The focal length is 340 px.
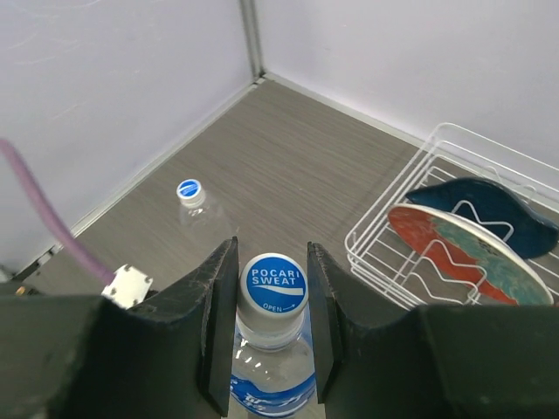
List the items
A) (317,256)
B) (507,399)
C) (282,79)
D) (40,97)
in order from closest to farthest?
(507,399) < (317,256) < (40,97) < (282,79)

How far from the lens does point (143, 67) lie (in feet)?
2.18

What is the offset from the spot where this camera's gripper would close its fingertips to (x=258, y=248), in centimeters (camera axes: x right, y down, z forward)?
(-3.6, 5.1, 45.7)

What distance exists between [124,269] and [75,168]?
58.3cm

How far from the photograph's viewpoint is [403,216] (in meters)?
0.47

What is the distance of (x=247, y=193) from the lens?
0.67 m

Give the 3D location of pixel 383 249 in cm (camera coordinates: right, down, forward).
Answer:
(17.2, 6.7, 57.1)

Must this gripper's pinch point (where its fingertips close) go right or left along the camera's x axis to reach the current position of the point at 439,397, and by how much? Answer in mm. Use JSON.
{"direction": "right", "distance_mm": 21}

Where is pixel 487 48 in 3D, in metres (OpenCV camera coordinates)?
(0.319, -0.248, 0.522)

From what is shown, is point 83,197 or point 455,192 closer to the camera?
point 455,192

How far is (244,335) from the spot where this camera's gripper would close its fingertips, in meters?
0.04

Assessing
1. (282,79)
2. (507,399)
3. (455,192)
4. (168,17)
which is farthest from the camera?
(282,79)

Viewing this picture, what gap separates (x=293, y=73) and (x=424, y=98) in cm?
33.3

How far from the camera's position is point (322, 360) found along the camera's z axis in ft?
0.36

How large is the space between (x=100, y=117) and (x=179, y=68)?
19.7cm

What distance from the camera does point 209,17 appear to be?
71.9 centimetres

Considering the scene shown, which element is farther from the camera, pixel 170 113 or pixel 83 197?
pixel 170 113

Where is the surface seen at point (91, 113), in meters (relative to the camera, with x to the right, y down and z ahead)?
(-0.353, -0.177, 0.631)

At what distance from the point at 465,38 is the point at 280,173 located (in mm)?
386

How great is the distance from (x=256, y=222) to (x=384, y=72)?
15.25 inches

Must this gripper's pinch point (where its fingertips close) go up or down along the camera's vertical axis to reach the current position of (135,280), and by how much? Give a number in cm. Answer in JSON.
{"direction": "down", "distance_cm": 2.1}

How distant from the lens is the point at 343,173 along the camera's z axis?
0.68 meters

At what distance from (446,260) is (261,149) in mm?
421

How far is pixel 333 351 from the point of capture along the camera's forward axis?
8.7cm

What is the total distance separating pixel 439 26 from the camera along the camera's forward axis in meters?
0.55

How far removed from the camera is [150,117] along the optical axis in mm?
735

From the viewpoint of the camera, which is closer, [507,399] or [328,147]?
[507,399]
